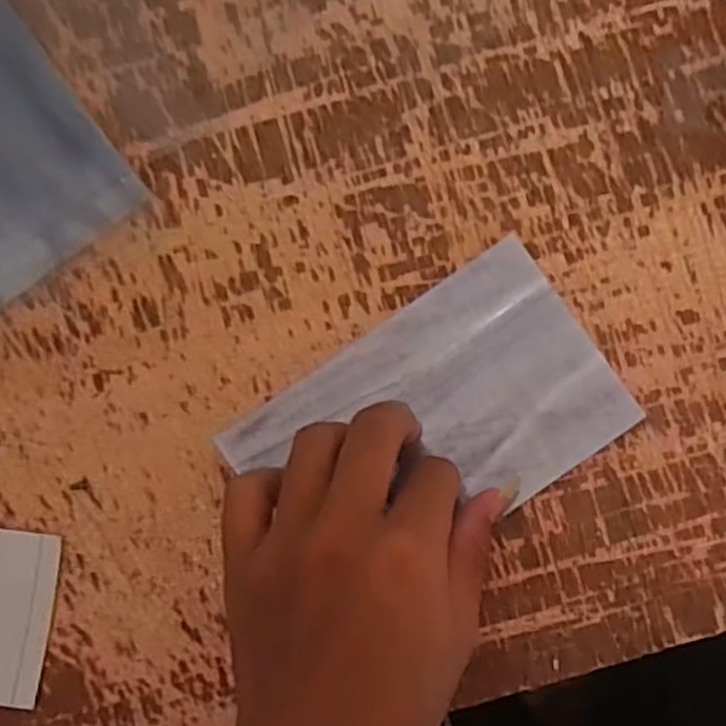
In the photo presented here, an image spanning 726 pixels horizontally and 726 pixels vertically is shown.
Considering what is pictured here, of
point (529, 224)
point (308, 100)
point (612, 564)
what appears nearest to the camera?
point (612, 564)

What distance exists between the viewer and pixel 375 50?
1.344ft

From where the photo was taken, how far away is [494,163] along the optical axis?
1.244ft

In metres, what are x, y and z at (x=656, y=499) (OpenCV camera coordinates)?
(0.133, 0.061, 0.318)

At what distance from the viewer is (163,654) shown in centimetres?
34.2

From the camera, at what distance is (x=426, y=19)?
16.14 inches

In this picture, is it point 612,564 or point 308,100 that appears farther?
point 308,100

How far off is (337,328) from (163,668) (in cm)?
17.6

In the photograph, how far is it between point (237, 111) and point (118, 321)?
12.1 centimetres

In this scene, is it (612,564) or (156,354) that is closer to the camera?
(612,564)

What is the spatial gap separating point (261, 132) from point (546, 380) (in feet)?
0.62

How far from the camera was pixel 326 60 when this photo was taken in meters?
0.41

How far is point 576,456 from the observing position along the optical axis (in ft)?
1.08

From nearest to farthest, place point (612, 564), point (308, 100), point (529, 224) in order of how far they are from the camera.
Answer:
point (612, 564) → point (529, 224) → point (308, 100)

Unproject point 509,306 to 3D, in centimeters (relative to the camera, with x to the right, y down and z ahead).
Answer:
(6.9, -2.5, 34.9)

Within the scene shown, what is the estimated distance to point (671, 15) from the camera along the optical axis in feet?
1.26

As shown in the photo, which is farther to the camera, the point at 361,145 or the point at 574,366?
the point at 361,145

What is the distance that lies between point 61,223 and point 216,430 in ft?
0.42

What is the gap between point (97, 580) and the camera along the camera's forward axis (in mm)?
357

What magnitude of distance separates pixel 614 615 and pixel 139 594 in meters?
0.22

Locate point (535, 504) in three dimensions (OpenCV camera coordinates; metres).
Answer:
(0.079, 0.064, 0.328)

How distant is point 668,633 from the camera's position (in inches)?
11.86

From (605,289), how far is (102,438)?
0.25m
